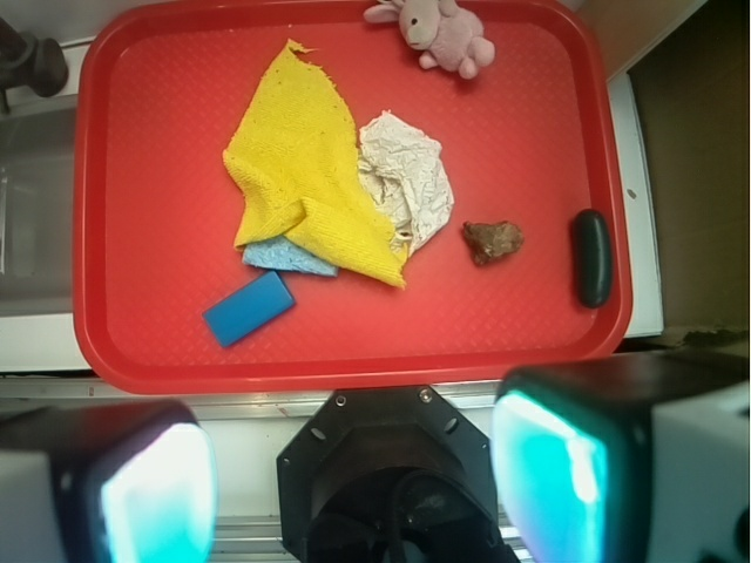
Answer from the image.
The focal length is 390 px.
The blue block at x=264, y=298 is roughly 2.9 cm across.
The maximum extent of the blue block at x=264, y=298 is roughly 6.1 cm.
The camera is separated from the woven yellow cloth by 28.9 cm.
